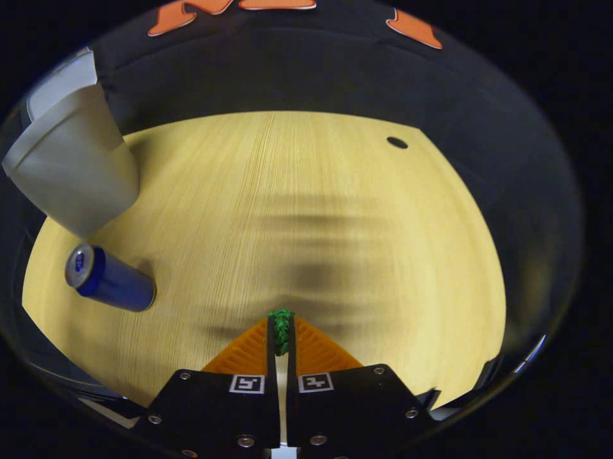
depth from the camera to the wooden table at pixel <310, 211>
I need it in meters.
About 0.286 m.
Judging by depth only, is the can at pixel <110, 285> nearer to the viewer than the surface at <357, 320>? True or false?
true
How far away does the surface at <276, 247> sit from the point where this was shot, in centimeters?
It's 25.3 cm away.
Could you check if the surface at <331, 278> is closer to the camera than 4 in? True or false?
false
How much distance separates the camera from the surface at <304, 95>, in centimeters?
Its depth is about 39.7 cm.
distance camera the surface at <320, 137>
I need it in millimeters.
I'd estimate 397 mm.
